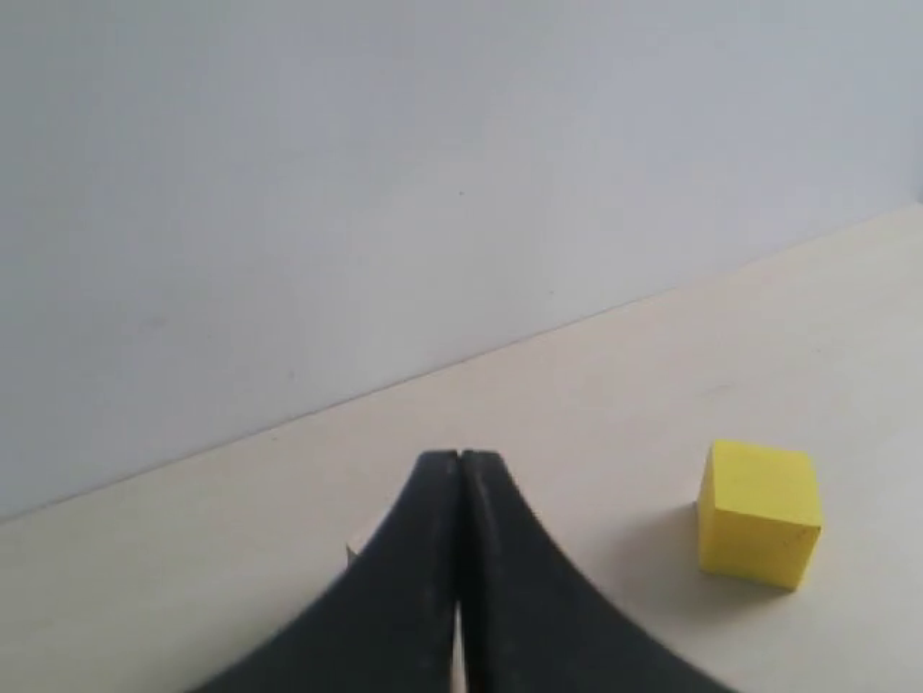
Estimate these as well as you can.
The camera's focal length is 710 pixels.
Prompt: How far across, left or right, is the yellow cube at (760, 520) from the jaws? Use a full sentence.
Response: The left/right displacement of the yellow cube at (760, 520) relative to the tool tip is 7.0 inches to the right.

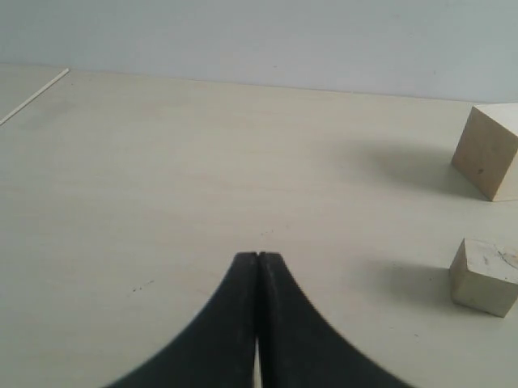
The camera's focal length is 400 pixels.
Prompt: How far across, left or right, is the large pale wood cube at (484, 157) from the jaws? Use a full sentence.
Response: The left/right displacement of the large pale wood cube at (484, 157) relative to the tool tip is 9.7 inches to the right.

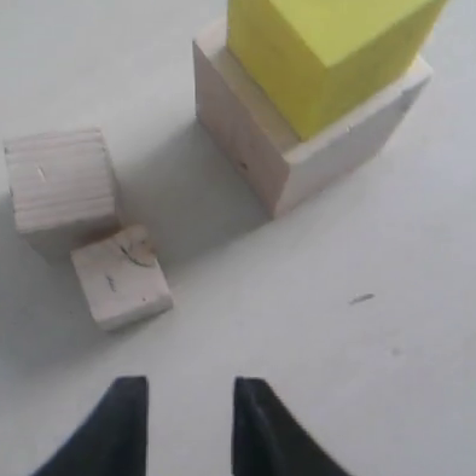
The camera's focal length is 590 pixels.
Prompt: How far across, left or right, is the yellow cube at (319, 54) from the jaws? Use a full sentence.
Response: The left/right displacement of the yellow cube at (319, 54) relative to the tool tip is 1.7 inches to the right.

